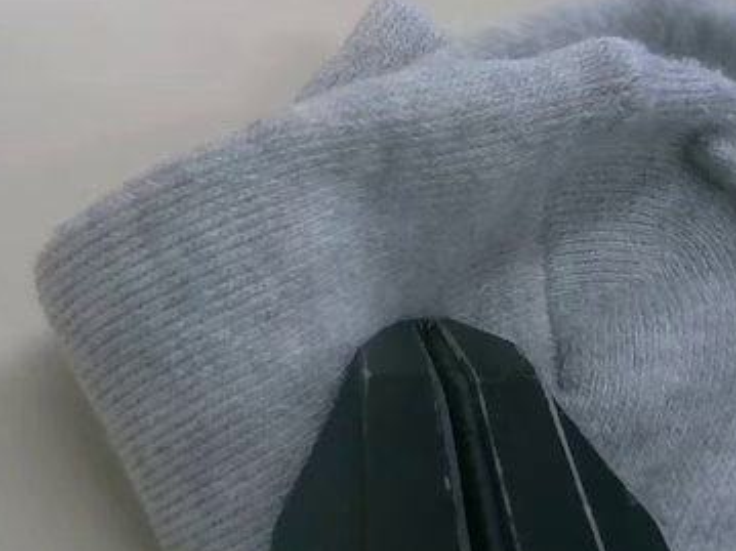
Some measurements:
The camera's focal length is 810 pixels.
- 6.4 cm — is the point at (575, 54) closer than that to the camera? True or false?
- false
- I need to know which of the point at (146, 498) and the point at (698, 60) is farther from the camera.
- the point at (698, 60)
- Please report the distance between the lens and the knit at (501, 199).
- 9.5 cm
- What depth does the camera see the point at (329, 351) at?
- 8.2 cm
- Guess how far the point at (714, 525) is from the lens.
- 9.0 cm
